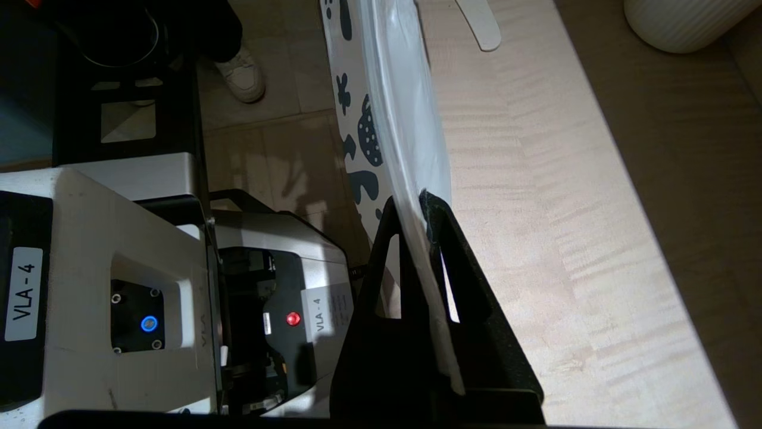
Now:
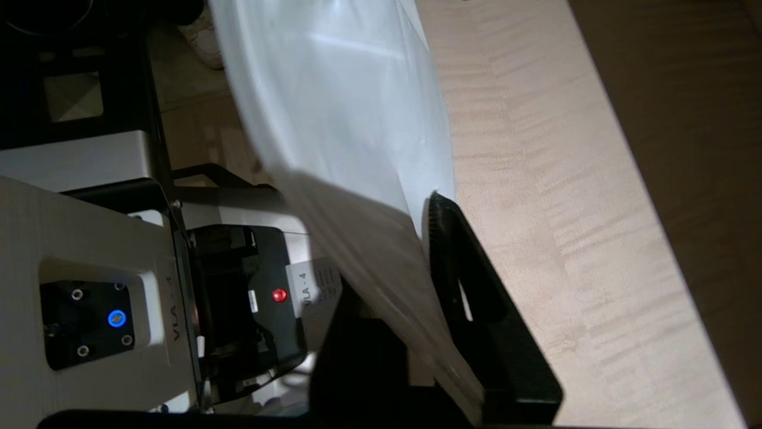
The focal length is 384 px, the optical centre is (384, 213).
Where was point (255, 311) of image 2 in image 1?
[268, 333]
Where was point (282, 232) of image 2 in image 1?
[300, 258]
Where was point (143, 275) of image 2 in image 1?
[180, 282]
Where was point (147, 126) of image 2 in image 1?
[193, 149]
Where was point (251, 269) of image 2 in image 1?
[266, 293]
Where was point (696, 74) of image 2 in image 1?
[695, 124]
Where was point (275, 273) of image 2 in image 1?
[291, 297]
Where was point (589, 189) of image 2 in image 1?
[596, 221]
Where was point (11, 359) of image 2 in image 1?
[88, 334]
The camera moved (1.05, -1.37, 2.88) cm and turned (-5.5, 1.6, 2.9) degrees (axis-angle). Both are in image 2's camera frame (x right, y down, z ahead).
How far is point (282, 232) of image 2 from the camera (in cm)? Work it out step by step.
Same point in image 1: (300, 258)
Lens distortion: small
Corrected for the turn = (300, 258) rotated by (5.5, -1.6, -2.9) degrees = (291, 226)
Parallax in x = 291 - 282 = 9 px, too small to triangulate
Depth ~ 76.5 cm
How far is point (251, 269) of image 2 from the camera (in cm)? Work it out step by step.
Same point in image 1: (266, 293)
Lens distortion: small
Corrected for the turn = (266, 293) rotated by (5.5, -1.6, -2.9) degrees = (259, 262)
Parallax in x = 259 - 251 = 8 px, too small to triangulate
Depth ~ 76.3 cm
